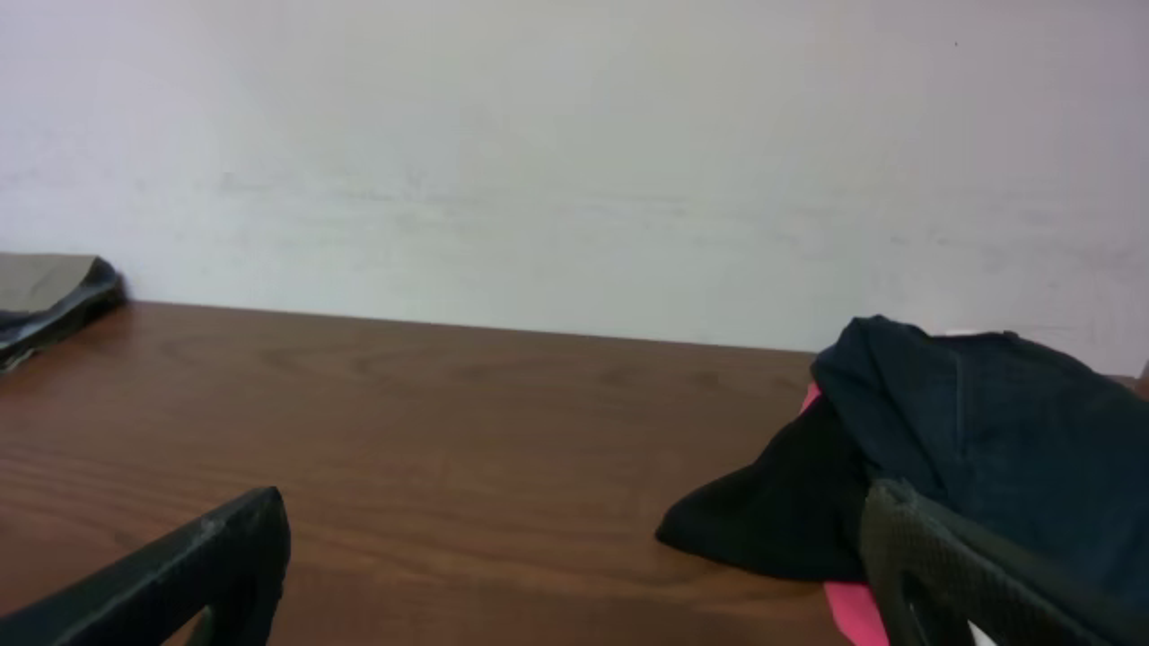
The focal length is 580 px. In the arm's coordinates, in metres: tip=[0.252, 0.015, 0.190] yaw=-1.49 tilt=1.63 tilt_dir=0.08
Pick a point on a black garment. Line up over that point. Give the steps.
Black garment: at (767, 521)
Spot straight below the gripper: below the image
Gap right in the image ≈ 0.125 m
Gap up in the image ≈ 0.216 m
Image right, in the arm's axes = (cos(yaw), sin(yaw)) = (cos(-1.49), sin(-1.49)) = (0.081, -0.997)
Image up, in the arm's axes = (-sin(yaw), cos(yaw)) = (0.997, 0.081)
Move = gap right × image right + gap up × image up = 0.125 × (0.081, -0.997) + 0.216 × (0.997, 0.081) = (0.225, -0.107) m
Target = tip + move = (0.252, 0.015) + (0.225, -0.107) = (0.477, -0.092) m
Length of the move = √(0.225² + (-0.107)²) = 0.249 m
Lined up to begin with (within 0.02 m)? 0.249 ≥ 0.02, so no
